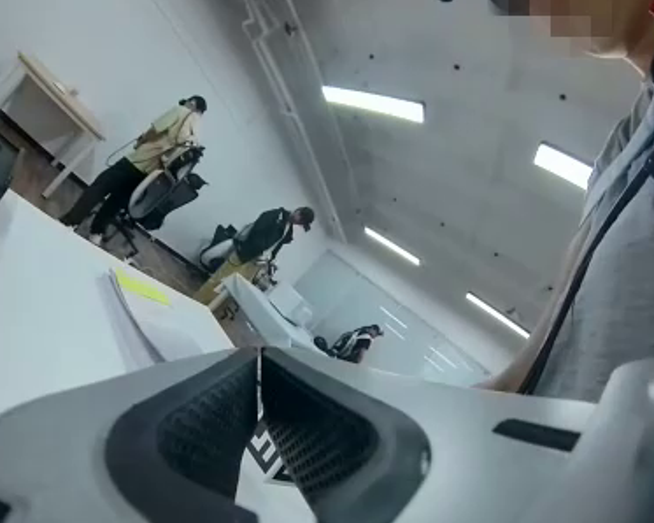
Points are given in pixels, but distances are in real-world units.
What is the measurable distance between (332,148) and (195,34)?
2.950 meters

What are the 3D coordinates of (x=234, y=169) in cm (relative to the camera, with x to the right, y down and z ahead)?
(-139.3, -141.1, 370.9)

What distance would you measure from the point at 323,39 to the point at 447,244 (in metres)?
4.182

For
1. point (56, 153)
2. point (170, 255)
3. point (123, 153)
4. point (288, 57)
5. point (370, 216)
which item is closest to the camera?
point (56, 153)

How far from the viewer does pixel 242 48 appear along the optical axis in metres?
2.687

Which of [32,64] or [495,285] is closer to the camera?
[32,64]

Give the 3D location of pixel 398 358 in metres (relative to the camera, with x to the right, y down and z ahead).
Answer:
(1.362, 1.804, 5.016)

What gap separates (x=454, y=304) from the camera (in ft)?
17.362

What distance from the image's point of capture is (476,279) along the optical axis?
536.2 centimetres

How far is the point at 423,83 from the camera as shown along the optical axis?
2676 millimetres

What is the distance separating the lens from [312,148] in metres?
4.191

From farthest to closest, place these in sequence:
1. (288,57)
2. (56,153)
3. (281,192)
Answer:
(281,192) → (288,57) → (56,153)

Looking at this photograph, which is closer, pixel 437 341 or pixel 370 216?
pixel 437 341

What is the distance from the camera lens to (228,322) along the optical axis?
3.595m

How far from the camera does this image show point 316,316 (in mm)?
5751

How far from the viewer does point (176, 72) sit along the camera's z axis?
2281 mm

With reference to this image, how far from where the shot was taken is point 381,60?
8.869ft

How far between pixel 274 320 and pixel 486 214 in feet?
11.495

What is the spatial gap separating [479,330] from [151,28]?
6.841 m

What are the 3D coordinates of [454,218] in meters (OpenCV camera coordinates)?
(2.181, -0.667, 4.451)

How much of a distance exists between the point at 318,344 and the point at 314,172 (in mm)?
2998

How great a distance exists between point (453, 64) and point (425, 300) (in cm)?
424.9

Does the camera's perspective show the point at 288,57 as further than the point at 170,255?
No
